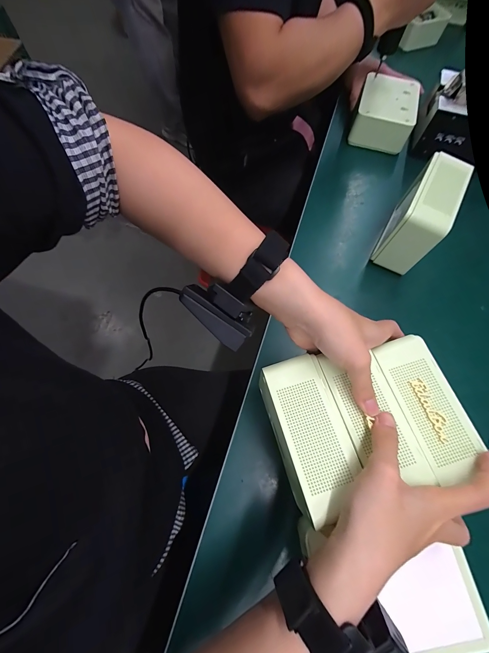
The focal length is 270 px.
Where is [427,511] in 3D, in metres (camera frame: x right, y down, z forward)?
(0.131, 0.132, 0.194)

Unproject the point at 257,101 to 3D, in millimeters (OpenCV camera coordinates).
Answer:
(20, -348, 419)

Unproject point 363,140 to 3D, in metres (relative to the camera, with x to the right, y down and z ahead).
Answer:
(0.230, -0.359, 0.522)

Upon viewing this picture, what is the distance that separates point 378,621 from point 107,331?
1174mm

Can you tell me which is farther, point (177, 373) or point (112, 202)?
point (177, 373)

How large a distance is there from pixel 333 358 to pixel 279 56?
43.2cm

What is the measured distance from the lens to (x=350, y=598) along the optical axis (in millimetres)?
166

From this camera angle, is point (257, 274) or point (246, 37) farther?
point (246, 37)

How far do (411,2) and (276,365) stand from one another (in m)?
0.600

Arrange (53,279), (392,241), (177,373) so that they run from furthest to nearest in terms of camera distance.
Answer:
(53,279) > (177,373) > (392,241)

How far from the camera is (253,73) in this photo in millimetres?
382

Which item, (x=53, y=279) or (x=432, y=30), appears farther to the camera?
(x=53, y=279)

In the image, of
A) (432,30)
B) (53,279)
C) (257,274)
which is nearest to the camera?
(257,274)

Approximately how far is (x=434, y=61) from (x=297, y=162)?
44.1 cm

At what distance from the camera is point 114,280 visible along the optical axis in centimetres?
134.7

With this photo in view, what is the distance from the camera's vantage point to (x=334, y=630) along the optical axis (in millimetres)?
159

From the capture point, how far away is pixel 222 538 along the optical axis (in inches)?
11.45

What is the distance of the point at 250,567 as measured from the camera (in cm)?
28.0

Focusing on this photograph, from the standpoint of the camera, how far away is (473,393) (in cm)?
35.4

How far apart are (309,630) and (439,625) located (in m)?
0.164

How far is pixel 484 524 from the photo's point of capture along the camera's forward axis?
0.312 m

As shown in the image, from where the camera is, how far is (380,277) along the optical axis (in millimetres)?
426

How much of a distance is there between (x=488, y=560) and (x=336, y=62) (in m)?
0.680
